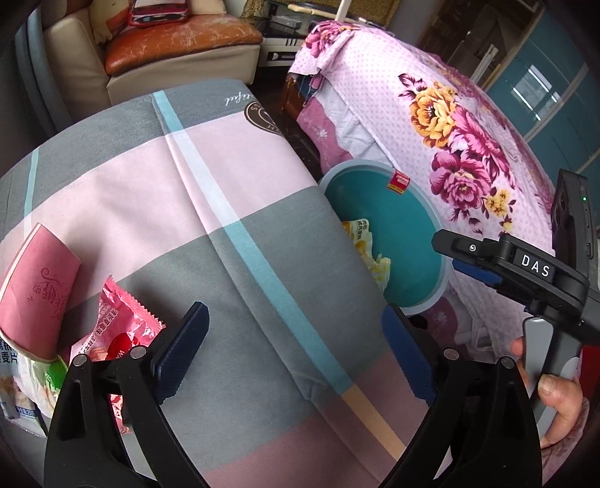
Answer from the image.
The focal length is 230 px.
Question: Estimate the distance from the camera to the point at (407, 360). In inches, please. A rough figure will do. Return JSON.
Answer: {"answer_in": 3}

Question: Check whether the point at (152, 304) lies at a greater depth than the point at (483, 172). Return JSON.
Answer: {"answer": false}

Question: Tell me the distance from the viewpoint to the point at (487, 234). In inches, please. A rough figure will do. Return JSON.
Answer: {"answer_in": 12}

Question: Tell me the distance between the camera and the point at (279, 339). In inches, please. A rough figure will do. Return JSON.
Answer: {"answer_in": 6}

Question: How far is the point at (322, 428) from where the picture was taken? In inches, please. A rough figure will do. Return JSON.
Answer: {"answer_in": 5}

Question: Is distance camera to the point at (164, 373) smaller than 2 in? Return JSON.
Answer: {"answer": false}

